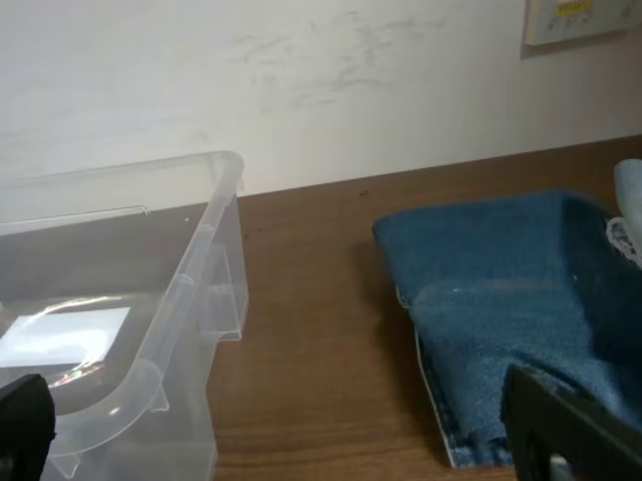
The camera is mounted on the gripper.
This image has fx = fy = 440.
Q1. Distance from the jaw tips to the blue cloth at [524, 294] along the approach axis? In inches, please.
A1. 6.5

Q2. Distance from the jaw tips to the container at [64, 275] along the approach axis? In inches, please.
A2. 12.7

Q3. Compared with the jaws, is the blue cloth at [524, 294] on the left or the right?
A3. right

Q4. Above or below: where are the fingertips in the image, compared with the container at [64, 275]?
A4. below

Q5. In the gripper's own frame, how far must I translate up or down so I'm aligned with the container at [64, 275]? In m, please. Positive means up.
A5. -0.152

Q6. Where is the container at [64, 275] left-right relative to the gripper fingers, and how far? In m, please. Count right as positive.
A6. -0.205

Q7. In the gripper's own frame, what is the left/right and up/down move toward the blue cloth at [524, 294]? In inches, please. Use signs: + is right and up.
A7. (6.7, -3.0)

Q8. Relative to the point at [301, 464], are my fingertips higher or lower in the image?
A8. higher

